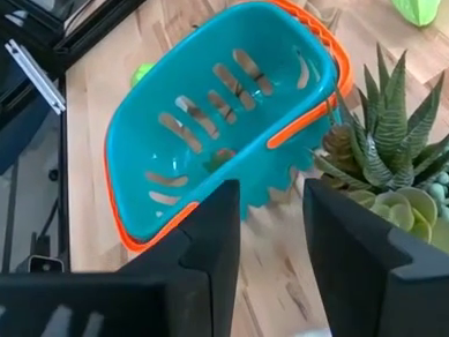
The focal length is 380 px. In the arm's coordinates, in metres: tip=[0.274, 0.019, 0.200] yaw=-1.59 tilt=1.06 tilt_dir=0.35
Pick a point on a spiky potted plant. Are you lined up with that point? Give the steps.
Spiky potted plant: at (390, 170)
Where the gripper would land, going straight down: (422, 301)
Error right in the image ≈ 0.013 m, after correcting for the viewing angle (in raw pixels, the point is left of the landing spot)
Error up in the image ≈ 0.058 m
Image right, in the arm's axes = (cos(yaw), sin(yaw)) = (cos(-1.59), sin(-1.59)) = (-0.019, -1.000)
Image up, in the arm's axes = (-sin(yaw), cos(yaw)) = (1.000, -0.019)
Move = error right × image right + error up × image up = 0.013 × (-0.019, -1.000) + 0.058 × (1.000, -0.019) = (0.058, -0.014) m
New position = tip + move = (0.274, 0.019) + (0.058, -0.014) = (0.332, 0.005) m
Distance to move = √(0.058² + (-0.014)²) = 0.060 m
Lined up (within 0.02 m)? 0.060 ≥ 0.02, so no
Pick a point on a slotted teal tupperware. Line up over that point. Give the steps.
Slotted teal tupperware: at (162, 180)
Where the gripper would land, going straight down: (422, 301)
Error right in the image ≈ -0.223 m
Error up in the image ≈ 0.134 m
Image right, in the arm's axes = (cos(yaw), sin(yaw)) = (cos(-1.59), sin(-1.59)) = (-0.019, -1.000)
Image up, in the arm's axes = (-sin(yaw), cos(yaw)) = (1.000, -0.019)
Move = error right × image right + error up × image up = -0.223 × (-0.019, -1.000) + 0.134 × (1.000, -0.019) = (0.138, 0.220) m
New position = tip + move = (0.274, 0.019) + (0.138, 0.220) = (0.412, 0.239) m
Distance to move = √(0.138² + 0.220²) = 0.260 m
Lined up before moving (within 0.02 m)? 0.260 ≥ 0.02, so no
